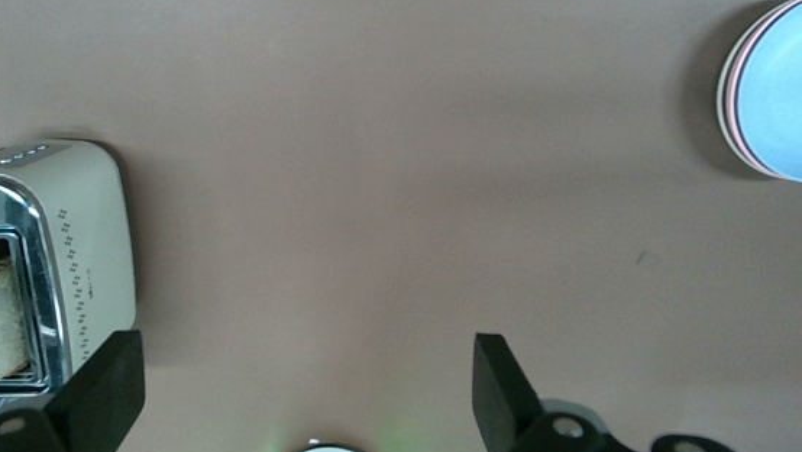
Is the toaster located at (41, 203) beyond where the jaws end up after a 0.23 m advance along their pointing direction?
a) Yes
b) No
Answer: a
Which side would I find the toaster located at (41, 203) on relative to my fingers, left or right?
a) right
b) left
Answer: b
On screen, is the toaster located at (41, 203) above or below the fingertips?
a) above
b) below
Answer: a
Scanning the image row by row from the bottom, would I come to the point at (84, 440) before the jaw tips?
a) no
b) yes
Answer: b
